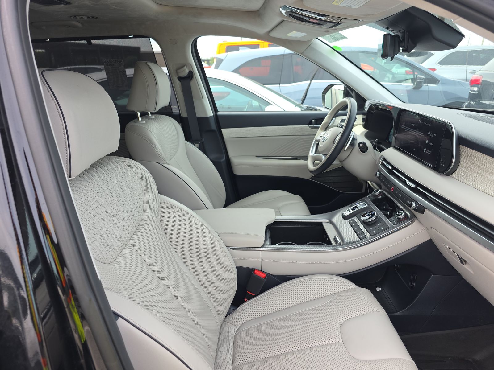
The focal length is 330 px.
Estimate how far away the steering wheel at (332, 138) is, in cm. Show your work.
Endpoints: (350, 97), (313, 174)
True size ~ 38.0 cm
Apparent size = sqrt((350 - 313)**2 + (174 - 97)**2) = 85 px
Distance = focal length * true size / apparent size = 330 * 38.0 / 85 = 147.5 cm
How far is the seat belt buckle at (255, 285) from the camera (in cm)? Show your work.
Endpoints: (259, 270), (245, 301)
True size ~ 11.0 cm
Apparent size = sqrt((259 - 245)**2 + (301 - 270)**2) = 34 px
Distance = focal length * true size / apparent size = 330 * 11.0 / 34 = 106.8 cm
